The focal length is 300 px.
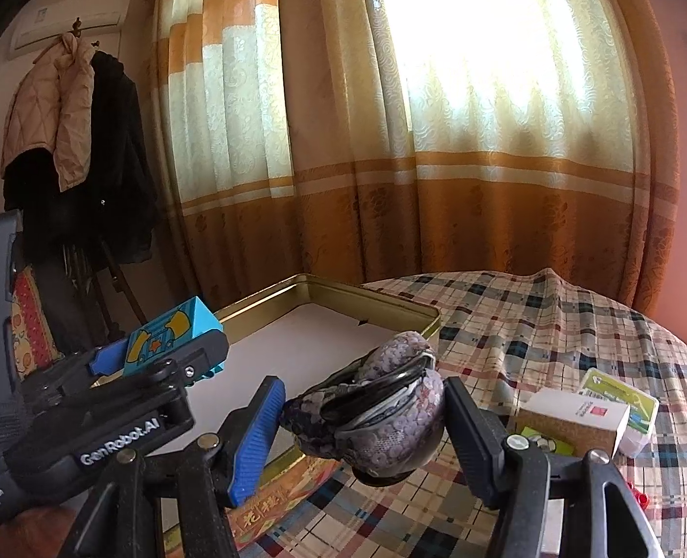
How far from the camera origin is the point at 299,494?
144 millimetres

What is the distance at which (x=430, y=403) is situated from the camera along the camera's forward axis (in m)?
0.09

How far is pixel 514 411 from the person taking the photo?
18.9 centimetres

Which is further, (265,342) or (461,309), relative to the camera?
(461,309)

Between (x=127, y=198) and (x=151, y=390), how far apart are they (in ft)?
4.07

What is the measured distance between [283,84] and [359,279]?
0.59 m

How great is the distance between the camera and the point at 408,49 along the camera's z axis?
0.55m

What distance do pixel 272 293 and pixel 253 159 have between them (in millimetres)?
788

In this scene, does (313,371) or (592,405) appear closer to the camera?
(592,405)

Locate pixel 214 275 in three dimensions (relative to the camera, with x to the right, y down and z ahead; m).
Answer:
(-0.615, -0.025, 1.339)

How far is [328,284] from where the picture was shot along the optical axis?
0.36 meters

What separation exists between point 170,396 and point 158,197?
162.4 centimetres

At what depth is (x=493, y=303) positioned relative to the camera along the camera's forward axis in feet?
1.14

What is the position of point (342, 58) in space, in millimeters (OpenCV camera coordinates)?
(-12, -582, 637)

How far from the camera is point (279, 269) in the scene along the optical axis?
1.05m

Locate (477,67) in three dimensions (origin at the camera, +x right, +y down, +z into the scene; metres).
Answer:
(0.279, -0.472, 0.487)

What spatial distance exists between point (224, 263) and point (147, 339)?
1.20 meters

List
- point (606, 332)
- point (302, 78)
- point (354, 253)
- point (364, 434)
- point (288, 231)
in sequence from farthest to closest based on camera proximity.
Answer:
point (288, 231) > point (354, 253) > point (302, 78) > point (606, 332) > point (364, 434)

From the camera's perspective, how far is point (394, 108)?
622 millimetres

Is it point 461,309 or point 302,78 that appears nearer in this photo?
point 461,309

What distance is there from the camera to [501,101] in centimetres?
49.6

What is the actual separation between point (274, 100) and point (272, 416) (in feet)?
3.12

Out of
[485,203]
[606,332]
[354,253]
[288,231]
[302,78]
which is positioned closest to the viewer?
[606,332]
